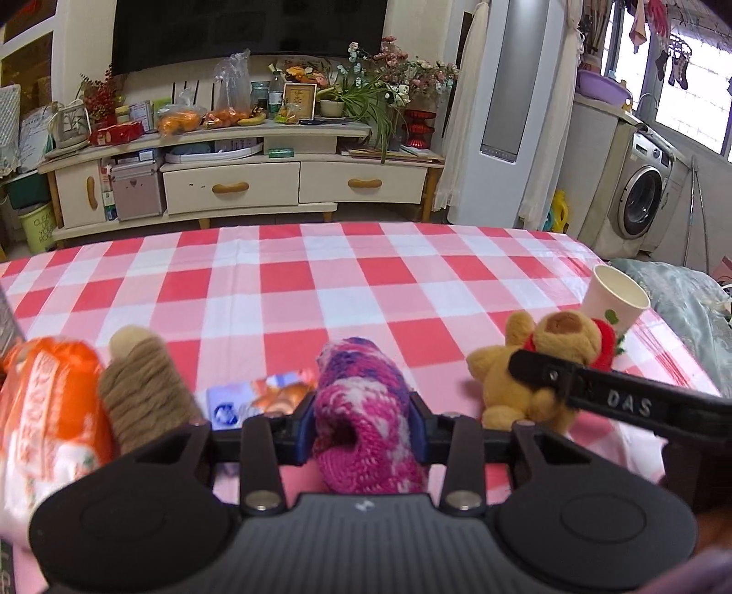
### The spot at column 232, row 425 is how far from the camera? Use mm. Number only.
166

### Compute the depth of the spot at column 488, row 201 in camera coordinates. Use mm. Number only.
1263

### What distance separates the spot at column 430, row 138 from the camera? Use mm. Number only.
1369

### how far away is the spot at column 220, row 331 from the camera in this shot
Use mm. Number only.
252

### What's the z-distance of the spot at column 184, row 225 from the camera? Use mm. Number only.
1150

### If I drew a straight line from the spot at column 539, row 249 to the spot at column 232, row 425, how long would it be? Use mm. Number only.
459

